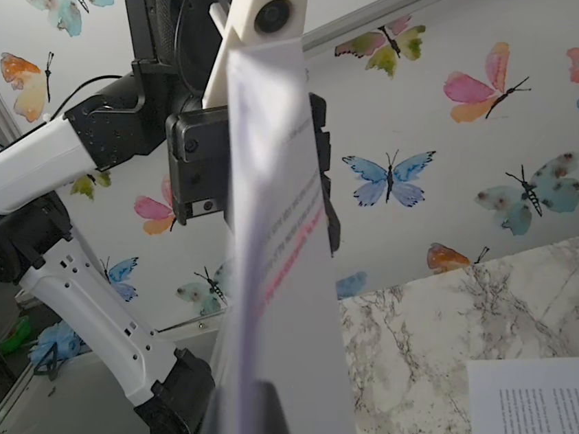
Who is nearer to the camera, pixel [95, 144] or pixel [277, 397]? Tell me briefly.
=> Looks like pixel [277, 397].
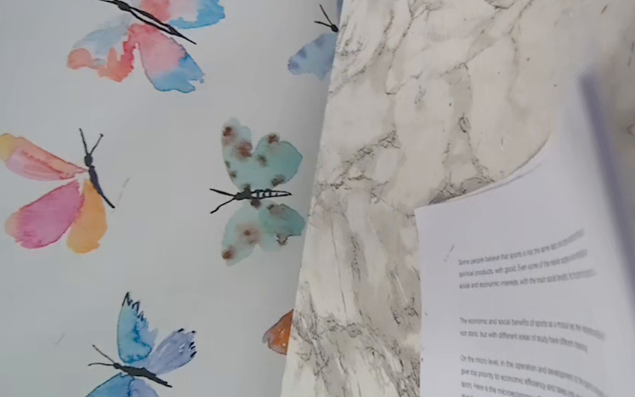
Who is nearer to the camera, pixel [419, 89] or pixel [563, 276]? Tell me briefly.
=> Looks like pixel [563, 276].
